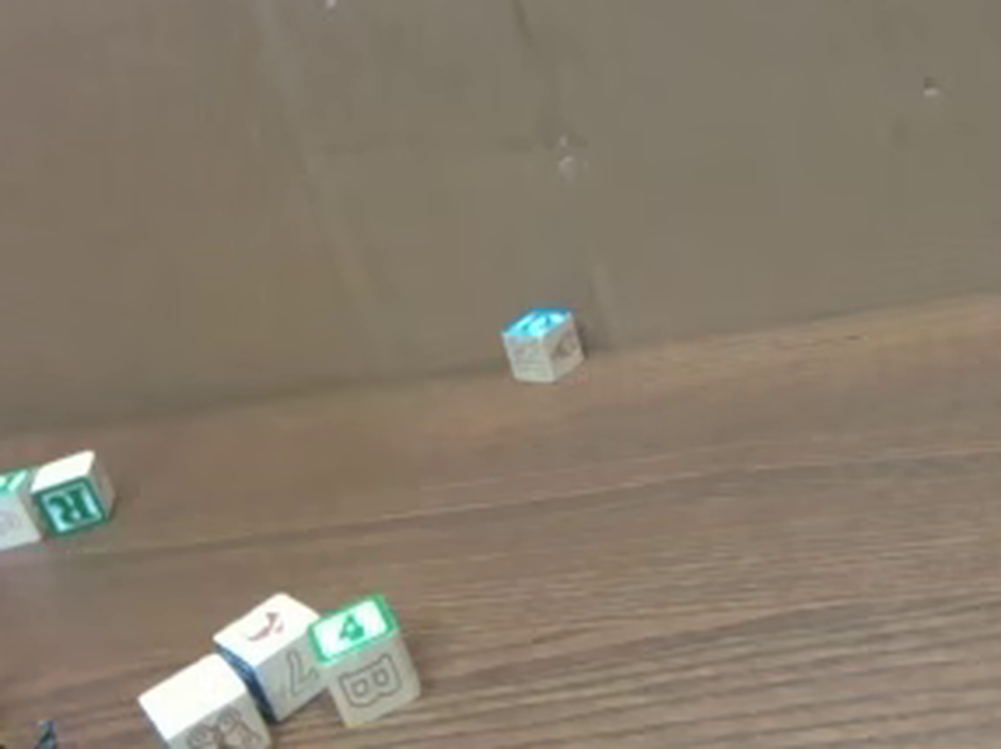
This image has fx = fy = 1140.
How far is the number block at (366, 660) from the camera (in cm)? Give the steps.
Real size: about 3.9 cm
Edge pixels: (345, 611), (388, 711)
Size in the image = sqrt((388 - 345)^2 + (711 - 611)^2) = 109 px
Distance from the camera = focal length * real size / size in the image = 1140 * 3.9 / 109 = 40.8 cm
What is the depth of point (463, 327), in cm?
66.9
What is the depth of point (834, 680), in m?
0.37
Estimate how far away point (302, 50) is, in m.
0.61
